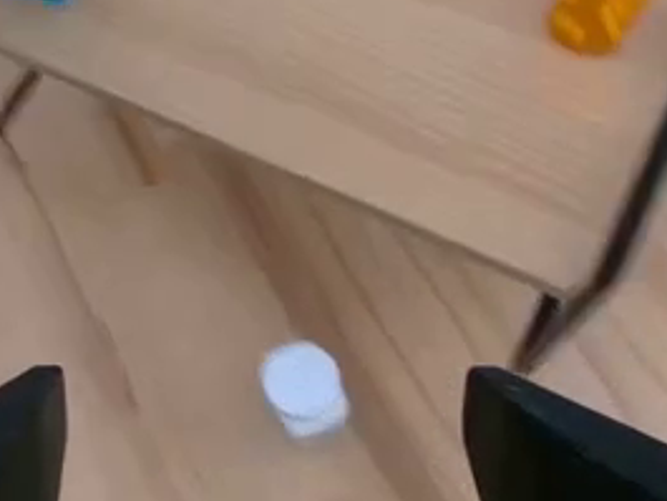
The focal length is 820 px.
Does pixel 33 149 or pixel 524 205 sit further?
pixel 33 149

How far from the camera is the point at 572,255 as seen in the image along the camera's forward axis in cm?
38.7

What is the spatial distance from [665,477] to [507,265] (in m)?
0.312

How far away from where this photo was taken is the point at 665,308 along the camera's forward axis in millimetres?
533

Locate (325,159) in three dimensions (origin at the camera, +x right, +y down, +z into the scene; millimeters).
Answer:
(-5, -44, 404)

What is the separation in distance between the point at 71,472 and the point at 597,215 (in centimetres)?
33.5

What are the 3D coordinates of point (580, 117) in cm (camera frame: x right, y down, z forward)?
(11.5, -6.3, 41.2)

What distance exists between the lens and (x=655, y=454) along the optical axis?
8.4 centimetres

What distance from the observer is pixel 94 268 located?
0.539 metres

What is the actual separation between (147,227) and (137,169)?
0.045 m

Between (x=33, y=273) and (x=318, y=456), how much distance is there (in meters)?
0.227

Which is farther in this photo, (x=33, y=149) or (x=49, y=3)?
(x=33, y=149)

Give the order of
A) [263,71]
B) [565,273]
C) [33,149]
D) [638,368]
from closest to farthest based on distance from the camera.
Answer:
1. [565,273]
2. [263,71]
3. [638,368]
4. [33,149]

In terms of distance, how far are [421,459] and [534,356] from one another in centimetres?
9.1

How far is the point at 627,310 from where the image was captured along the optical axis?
0.532 meters

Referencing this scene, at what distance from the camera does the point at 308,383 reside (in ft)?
1.409

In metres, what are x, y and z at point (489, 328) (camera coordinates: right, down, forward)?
(0.093, 0.048, 0.527)

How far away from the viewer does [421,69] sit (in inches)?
16.60

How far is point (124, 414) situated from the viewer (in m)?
0.505

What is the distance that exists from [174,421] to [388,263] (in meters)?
0.171

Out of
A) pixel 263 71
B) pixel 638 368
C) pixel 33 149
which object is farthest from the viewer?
pixel 33 149

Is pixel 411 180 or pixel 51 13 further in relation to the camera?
pixel 51 13

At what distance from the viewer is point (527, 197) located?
1.304 feet
